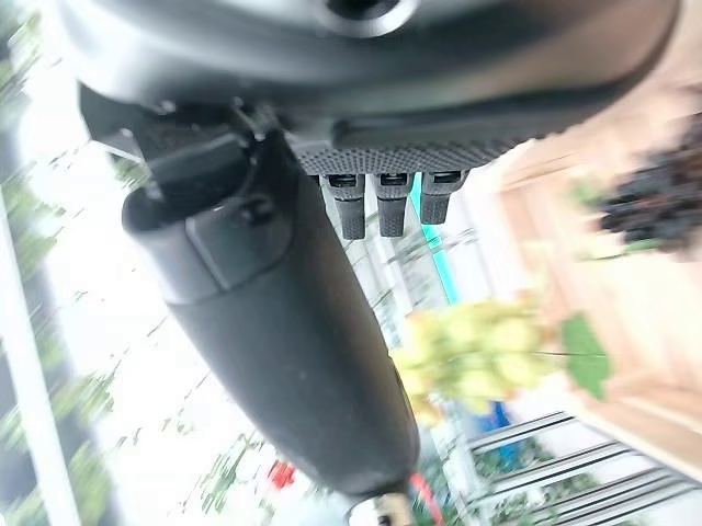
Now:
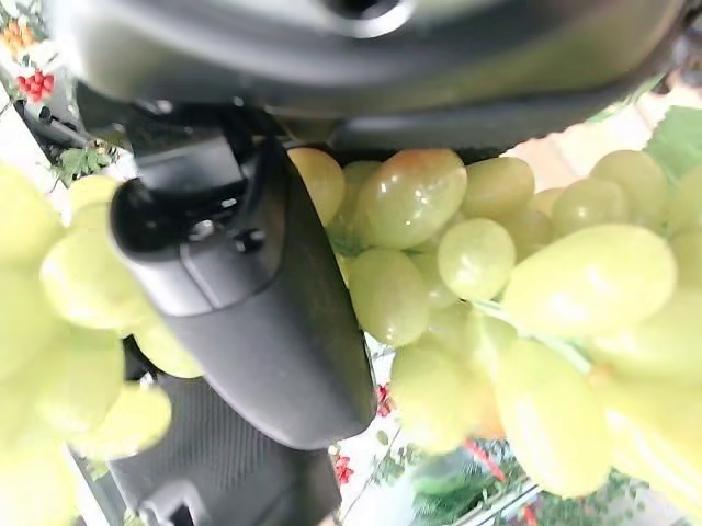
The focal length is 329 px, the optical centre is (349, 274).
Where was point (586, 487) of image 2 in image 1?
out of view
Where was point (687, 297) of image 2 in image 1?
out of view
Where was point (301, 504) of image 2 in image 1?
out of view
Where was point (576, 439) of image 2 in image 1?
out of view
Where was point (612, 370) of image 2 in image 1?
out of view
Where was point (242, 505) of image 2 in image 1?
out of view
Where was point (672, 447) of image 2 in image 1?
out of view
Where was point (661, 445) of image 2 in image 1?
out of view
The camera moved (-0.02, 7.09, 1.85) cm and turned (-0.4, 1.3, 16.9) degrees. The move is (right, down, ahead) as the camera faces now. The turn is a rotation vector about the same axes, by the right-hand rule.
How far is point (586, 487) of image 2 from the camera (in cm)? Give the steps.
In image 1: out of view, so can't triangulate
Depth by eye ≈ 7.1 cm
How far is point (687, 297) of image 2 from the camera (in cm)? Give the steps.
In image 1: out of view, so can't triangulate
Depth by eye ≈ 7.2 cm
